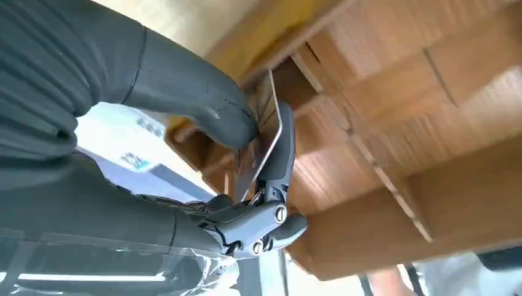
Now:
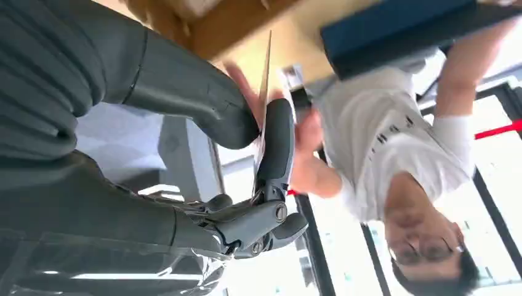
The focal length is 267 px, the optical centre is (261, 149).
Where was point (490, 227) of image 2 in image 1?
out of view
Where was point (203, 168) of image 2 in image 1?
[270, 279]
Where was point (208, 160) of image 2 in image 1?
[276, 268]
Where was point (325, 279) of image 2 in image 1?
out of view
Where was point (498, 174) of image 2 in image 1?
out of view
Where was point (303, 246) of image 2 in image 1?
out of view
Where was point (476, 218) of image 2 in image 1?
out of view
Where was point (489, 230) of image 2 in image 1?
out of view
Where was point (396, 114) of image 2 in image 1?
out of view
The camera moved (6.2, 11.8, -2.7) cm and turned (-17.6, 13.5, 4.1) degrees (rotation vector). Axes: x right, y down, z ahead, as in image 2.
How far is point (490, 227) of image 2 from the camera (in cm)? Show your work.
In image 1: out of view, so can't triangulate
Depth ~ 247.1 cm
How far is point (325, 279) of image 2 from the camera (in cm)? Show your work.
In image 1: out of view, so can't triangulate
Depth ~ 296.1 cm
